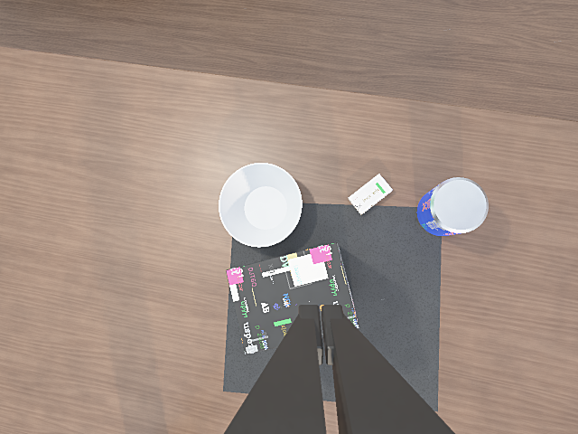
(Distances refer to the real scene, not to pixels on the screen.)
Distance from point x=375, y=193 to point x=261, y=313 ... 29.5 centimeters
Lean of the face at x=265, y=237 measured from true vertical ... 30°
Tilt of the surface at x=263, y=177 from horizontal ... 59°
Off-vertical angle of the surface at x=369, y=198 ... 89°
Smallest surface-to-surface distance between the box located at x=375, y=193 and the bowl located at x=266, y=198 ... 7.9 centimeters
